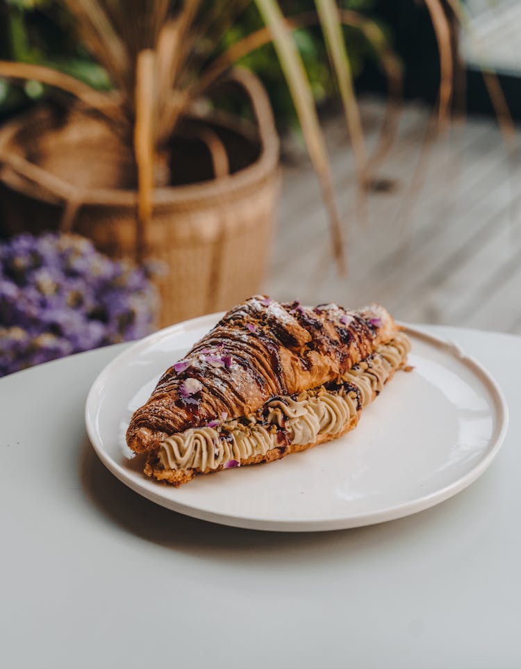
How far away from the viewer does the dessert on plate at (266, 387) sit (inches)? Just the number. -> 25.2
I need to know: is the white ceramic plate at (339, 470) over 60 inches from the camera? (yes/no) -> No
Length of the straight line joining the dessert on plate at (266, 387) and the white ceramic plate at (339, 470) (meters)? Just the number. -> 0.058
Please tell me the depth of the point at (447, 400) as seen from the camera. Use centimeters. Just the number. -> 68.4
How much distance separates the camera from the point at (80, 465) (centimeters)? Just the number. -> 65.5
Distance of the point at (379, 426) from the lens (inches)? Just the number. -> 26.0
